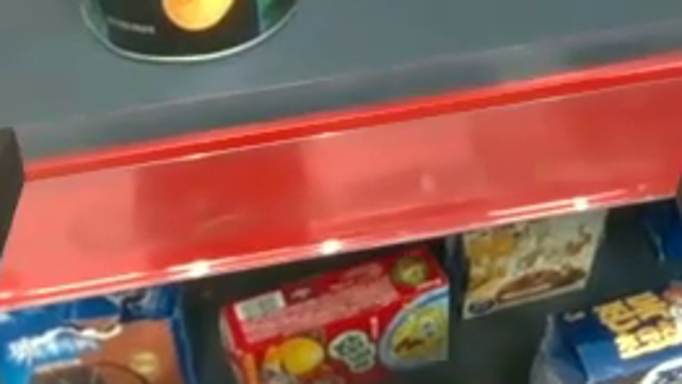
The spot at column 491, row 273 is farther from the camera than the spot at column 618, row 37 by 35.3 cm.
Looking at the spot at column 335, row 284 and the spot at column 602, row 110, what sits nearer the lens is the spot at column 602, row 110.
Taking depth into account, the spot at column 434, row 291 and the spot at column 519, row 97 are 32.4 cm apart.
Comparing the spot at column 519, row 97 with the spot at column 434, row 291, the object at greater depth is the spot at column 434, row 291.
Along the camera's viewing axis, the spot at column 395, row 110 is 22.1 cm out.
